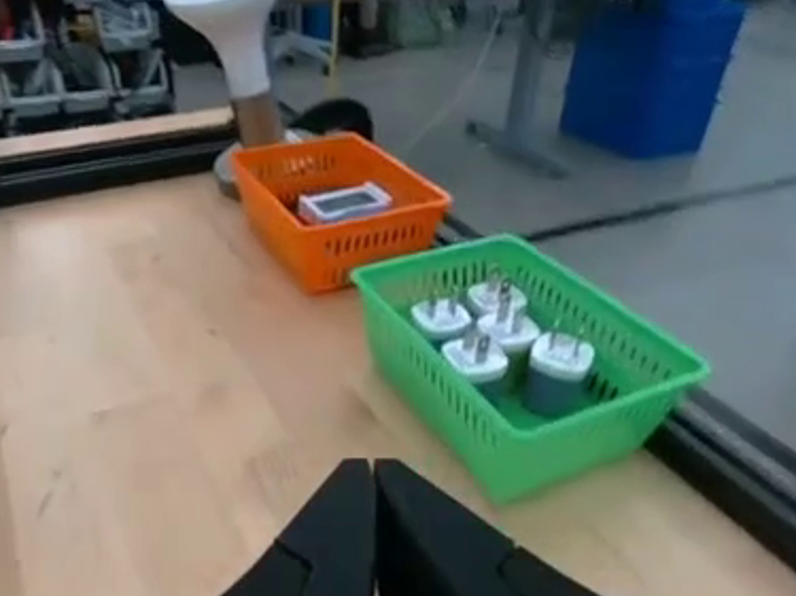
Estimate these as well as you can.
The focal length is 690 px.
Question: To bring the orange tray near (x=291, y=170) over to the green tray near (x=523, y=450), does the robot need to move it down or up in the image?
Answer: down

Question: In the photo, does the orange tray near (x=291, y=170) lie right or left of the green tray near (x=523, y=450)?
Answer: left

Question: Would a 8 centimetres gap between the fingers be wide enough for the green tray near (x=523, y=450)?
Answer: no

